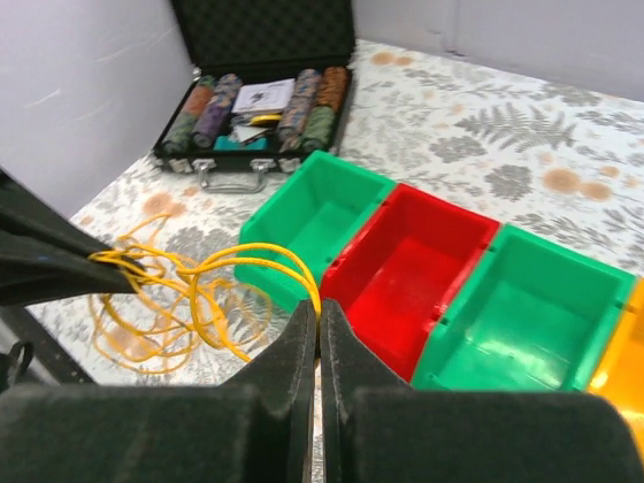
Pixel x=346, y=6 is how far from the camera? 68.5 cm
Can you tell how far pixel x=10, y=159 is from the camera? 66.2 cm
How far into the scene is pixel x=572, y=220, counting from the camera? 51.7 cm
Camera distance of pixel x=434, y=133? 64.8 cm
